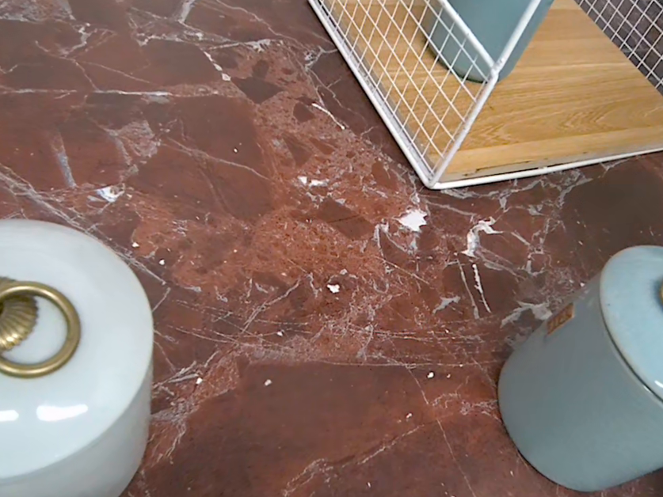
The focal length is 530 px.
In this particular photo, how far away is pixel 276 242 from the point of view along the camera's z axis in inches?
11.35

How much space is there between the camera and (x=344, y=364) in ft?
0.84

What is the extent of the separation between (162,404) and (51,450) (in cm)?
9.4

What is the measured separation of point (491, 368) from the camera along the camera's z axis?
281 mm

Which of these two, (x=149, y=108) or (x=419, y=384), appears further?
(x=149, y=108)

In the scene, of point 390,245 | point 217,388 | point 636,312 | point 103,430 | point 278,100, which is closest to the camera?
point 103,430

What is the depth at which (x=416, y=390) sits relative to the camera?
0.26 metres

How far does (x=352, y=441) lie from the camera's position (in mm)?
234

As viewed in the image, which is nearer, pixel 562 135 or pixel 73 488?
pixel 73 488

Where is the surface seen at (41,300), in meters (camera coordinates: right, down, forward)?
(-0.075, 0.013, 0.137)

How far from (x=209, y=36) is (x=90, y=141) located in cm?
12.3

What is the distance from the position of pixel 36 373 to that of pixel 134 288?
0.129ft

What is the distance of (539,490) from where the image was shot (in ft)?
0.81

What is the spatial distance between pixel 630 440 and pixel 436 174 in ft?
0.59

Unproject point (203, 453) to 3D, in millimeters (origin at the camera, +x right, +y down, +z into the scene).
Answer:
(-53, 80, 211)

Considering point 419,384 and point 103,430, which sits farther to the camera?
point 419,384

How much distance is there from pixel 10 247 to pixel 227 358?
0.11 m

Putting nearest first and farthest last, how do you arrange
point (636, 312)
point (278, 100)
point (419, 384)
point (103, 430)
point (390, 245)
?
point (103, 430) < point (636, 312) < point (419, 384) < point (390, 245) < point (278, 100)

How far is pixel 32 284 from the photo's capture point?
136 millimetres

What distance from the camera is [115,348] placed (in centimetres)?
14.2

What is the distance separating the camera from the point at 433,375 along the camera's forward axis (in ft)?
0.88

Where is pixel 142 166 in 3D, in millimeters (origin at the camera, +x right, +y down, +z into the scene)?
(-102, -40, 293)

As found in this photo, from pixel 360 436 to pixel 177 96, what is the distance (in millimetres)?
217
